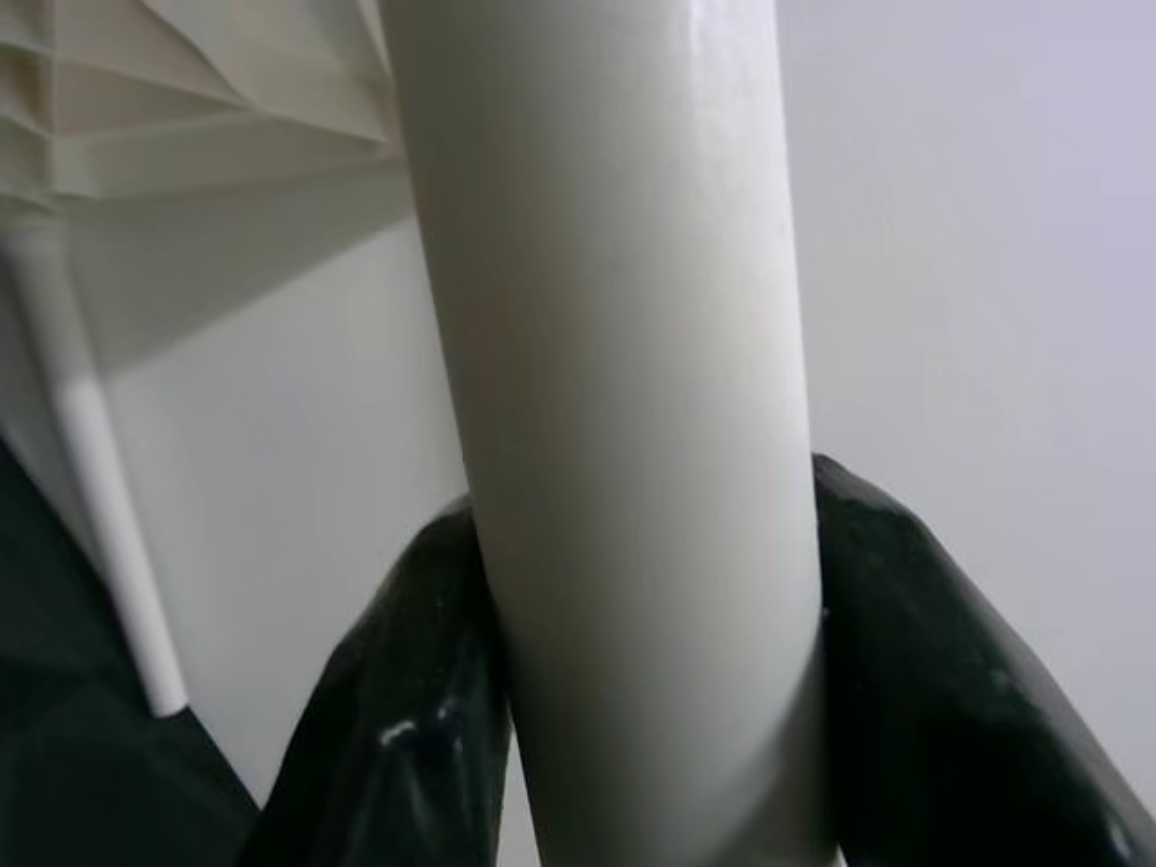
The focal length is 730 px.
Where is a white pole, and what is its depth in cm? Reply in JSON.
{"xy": [596, 143], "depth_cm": 5.7}
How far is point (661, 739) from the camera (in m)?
0.065
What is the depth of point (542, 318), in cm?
6.0
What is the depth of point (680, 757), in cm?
6.5
